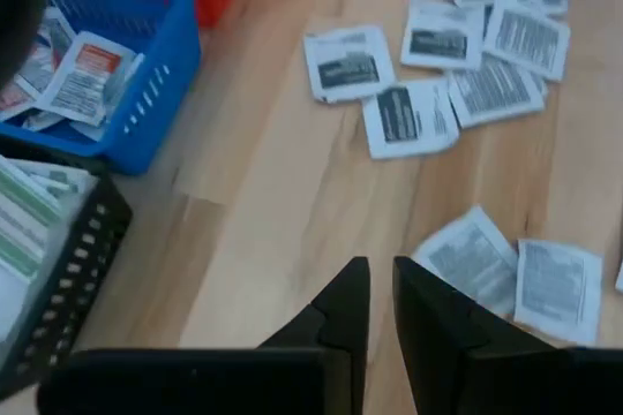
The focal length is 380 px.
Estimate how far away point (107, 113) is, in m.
0.221
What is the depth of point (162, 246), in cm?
20.4
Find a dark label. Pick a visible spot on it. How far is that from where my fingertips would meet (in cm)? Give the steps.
Where the fingertips would meet: pixel (383, 276), depth ≈ 11.0 cm
Dark label: pixel (436, 44), depth ≈ 24.6 cm
Ahead = object depth − fingertip depth = 24.6 − 11.0 = 13.6 cm
Right of the fingertips ≈ 4.8 cm
Down from the fingertips ≈ -12.9 cm
Total distance = √(ahead² + right² + down²) = √(13.6² + 4.8² + (-12.9)²) = 19.3 cm
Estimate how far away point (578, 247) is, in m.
0.209
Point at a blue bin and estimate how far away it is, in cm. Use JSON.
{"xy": [150, 24], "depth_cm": 22.9}
